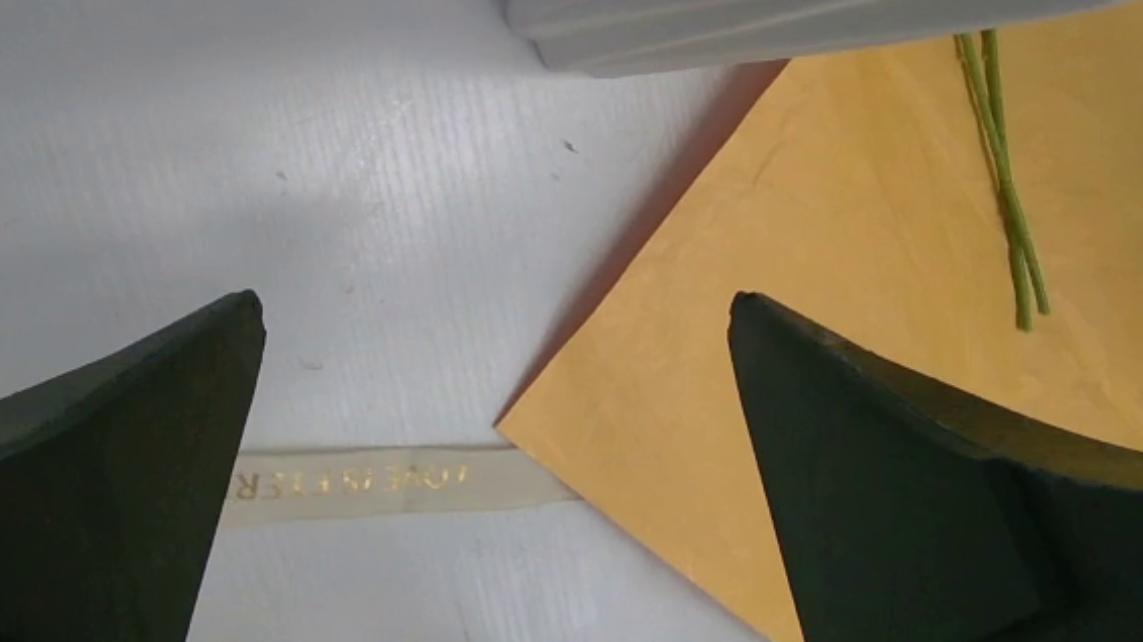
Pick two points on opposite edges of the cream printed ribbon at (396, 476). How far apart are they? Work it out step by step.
Actual span ≈ 2.5 cm
Opposite edges: (396, 448), (398, 512)
Span in pixels = √((398 - 396)² + (512 - 448)²) = 64 px
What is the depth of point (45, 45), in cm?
23.2
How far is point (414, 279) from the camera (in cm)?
28.8
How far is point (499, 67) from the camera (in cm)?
29.5
